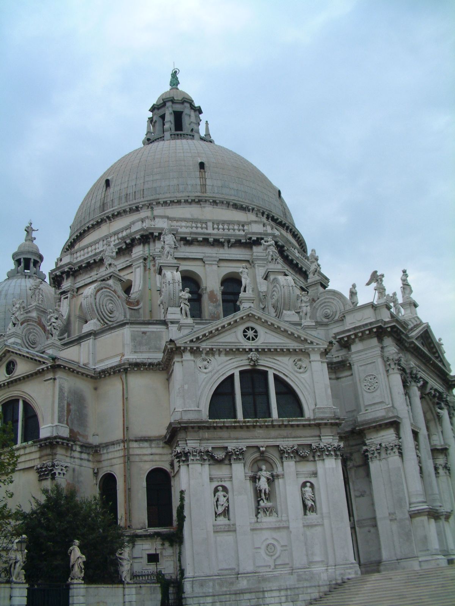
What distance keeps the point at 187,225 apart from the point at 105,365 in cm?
1138

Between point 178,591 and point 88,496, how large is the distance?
651 centimetres

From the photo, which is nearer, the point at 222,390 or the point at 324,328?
the point at 222,390

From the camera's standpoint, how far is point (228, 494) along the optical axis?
2986 cm

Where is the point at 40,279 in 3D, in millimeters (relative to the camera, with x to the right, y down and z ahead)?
(-16143, -2049, 62250)

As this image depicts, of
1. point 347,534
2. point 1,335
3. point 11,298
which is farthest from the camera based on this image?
point 11,298

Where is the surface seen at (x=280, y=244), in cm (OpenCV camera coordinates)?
(320, -354, 4350)

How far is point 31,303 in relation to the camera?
45.5 metres

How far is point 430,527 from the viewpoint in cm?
3166

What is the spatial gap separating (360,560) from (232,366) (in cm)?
1087

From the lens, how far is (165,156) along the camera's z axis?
1853 inches

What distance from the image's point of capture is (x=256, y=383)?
3250cm

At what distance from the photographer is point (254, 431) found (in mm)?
31031

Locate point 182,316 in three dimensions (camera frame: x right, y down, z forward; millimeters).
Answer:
(-2069, 607, 33438)

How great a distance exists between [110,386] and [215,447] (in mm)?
6556

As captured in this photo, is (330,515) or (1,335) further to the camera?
(1,335)

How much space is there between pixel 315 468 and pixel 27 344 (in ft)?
61.7

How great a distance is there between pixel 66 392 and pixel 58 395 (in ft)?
1.82

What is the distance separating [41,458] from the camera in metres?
31.4

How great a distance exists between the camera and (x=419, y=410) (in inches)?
1447

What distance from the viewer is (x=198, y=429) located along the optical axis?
30.3m

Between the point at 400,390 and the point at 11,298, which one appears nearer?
the point at 400,390

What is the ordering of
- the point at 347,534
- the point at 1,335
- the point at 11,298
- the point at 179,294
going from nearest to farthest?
1. the point at 347,534
2. the point at 179,294
3. the point at 1,335
4. the point at 11,298
